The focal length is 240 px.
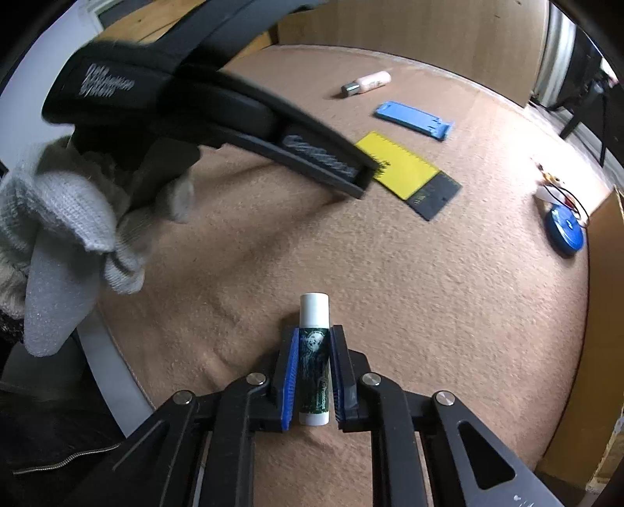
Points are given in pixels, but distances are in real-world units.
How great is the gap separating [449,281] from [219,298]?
0.15m

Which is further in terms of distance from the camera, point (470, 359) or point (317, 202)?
point (317, 202)

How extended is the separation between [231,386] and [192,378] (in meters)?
0.09

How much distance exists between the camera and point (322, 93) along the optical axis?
240 mm

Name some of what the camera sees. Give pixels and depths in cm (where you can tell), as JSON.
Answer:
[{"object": "lip balm tube", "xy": [314, 311], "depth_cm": 12.0}, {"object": "grey knit glove", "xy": [70, 211]}]

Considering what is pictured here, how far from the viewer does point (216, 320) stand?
0.15 metres

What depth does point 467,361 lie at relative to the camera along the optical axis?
115 mm

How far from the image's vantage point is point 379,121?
0.665 ft

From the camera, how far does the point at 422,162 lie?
17.4cm

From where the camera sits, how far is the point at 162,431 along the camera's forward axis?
0.05 meters

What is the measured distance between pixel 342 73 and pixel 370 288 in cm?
31.8

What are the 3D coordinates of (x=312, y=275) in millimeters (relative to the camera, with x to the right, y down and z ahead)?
(-1, 3, 151)

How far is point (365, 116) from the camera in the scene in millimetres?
209

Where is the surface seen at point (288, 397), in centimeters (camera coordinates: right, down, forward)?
(-0.8, 4.4, 7.5)

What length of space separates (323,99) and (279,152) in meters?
0.23

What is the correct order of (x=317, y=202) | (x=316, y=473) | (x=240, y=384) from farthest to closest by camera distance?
(x=317, y=202), (x=316, y=473), (x=240, y=384)

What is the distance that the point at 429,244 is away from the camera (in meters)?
0.15

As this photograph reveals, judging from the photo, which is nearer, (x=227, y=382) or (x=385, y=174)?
(x=227, y=382)
